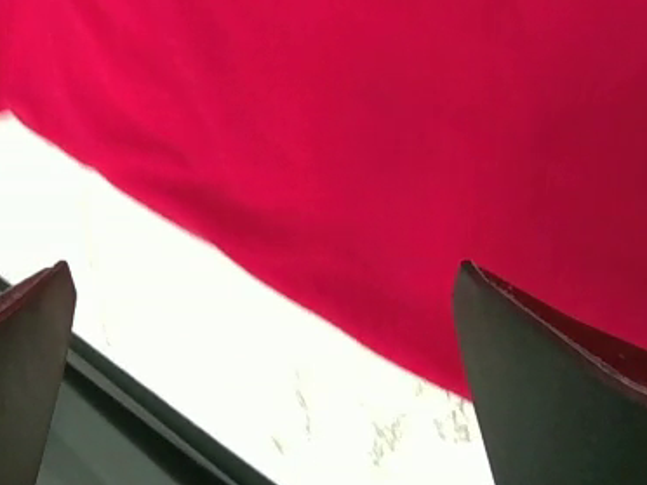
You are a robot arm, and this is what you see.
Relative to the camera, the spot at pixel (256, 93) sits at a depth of 236 millimeters.
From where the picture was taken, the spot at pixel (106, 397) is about 351 millimeters away.
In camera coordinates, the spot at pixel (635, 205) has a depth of 159 millimeters.
